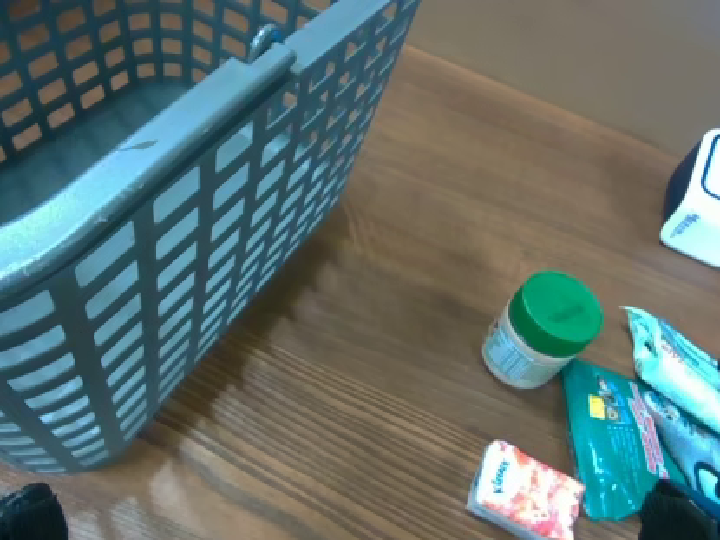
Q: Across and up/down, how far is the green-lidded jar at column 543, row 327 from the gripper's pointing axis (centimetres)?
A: 13.7 right, 11.7 down
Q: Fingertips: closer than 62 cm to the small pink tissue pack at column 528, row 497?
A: Yes
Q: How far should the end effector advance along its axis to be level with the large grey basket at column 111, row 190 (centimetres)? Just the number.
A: 7.7
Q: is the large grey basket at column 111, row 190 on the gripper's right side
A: No
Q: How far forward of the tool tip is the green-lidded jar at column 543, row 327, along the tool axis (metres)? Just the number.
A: 0.292
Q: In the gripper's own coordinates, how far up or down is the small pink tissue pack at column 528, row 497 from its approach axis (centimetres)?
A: 21.4 down
